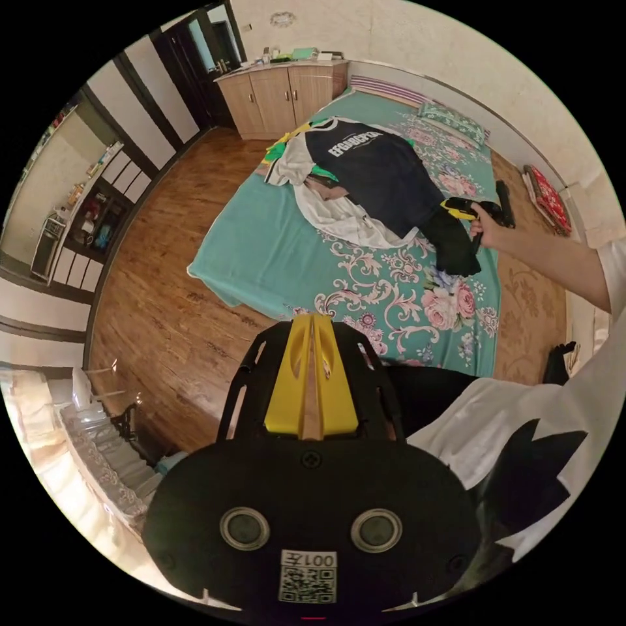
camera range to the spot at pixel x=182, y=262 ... 1405 millimetres
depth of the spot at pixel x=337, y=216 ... 699 millimetres
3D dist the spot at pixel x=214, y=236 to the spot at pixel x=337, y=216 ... 563 millimetres
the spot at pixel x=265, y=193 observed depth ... 743 millimetres
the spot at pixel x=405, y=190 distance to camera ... 634 millimetres
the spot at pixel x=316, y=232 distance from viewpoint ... 728 millimetres
